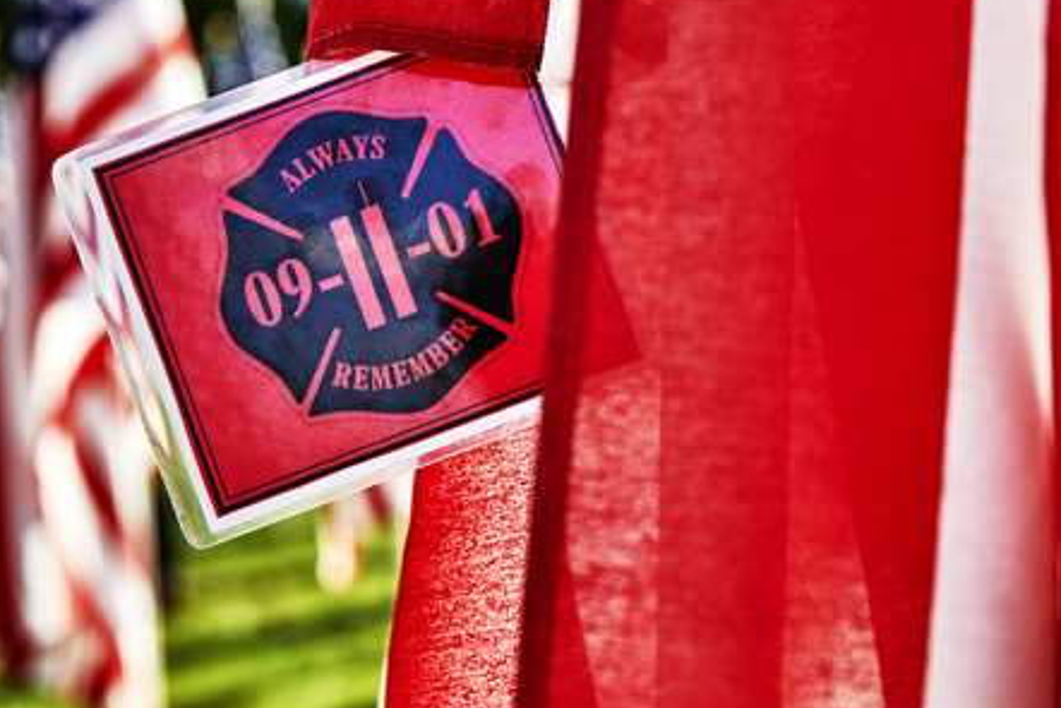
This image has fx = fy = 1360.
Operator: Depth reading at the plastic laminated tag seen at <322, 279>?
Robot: 285 millimetres
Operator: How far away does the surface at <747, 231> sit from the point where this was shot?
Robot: 251 millimetres
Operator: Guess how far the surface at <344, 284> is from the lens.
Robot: 285 millimetres
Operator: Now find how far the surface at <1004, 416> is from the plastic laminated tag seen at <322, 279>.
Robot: 143 millimetres
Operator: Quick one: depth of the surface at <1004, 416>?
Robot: 247 millimetres
